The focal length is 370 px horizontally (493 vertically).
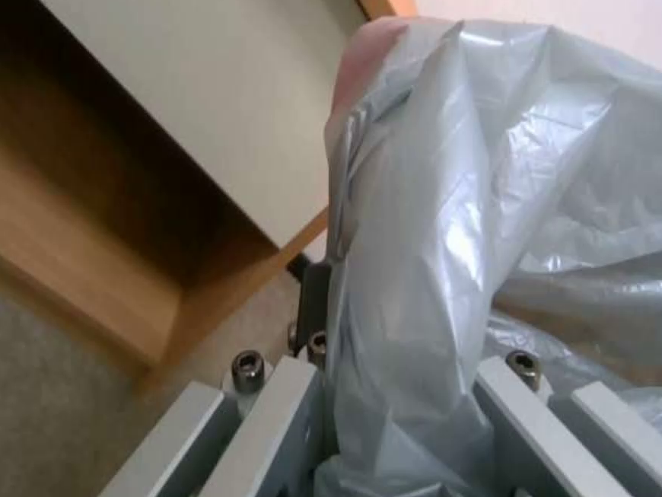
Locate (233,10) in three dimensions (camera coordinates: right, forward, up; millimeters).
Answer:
(-55, 210, 101)

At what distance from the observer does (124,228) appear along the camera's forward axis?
455mm

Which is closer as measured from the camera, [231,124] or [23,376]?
[231,124]

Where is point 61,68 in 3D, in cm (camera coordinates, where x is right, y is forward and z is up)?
(-34.3, 46.5, 17.1)

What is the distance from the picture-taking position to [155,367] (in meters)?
0.421

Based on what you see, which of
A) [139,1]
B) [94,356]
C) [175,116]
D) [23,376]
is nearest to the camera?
[139,1]

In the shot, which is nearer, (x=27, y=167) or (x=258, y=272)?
(x=258, y=272)

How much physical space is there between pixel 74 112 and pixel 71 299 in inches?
7.57

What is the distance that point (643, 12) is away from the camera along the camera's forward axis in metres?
0.512

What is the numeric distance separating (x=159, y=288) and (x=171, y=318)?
0.033 metres

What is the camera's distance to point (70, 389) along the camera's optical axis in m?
0.413

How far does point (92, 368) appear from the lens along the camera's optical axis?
437 mm

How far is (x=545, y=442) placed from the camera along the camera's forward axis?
0.074 meters

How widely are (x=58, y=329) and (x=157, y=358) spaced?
120mm

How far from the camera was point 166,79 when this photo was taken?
0.765ft

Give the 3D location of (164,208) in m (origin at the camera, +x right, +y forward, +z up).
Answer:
(-0.232, 0.515, 0.042)

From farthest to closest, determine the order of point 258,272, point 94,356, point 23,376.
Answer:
1. point 94,356
2. point 23,376
3. point 258,272

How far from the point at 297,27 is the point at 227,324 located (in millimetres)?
486

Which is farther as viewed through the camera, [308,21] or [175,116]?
[175,116]

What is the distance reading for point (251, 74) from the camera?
229 mm

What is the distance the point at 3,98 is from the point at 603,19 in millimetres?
757

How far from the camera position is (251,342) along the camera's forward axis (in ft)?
2.165

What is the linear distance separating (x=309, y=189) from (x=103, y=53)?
0.145m
